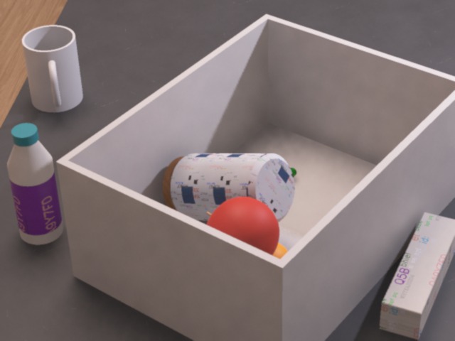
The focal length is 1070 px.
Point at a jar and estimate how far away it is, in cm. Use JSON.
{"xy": [227, 180], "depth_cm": 123.8}
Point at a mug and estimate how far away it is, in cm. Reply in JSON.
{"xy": [52, 68], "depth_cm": 148.4}
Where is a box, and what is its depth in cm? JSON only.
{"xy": [419, 277], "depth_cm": 119.4}
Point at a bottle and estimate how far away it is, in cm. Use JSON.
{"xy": [33, 187], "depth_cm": 126.6}
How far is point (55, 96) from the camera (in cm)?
149.5
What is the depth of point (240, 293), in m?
1.08
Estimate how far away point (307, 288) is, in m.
1.09
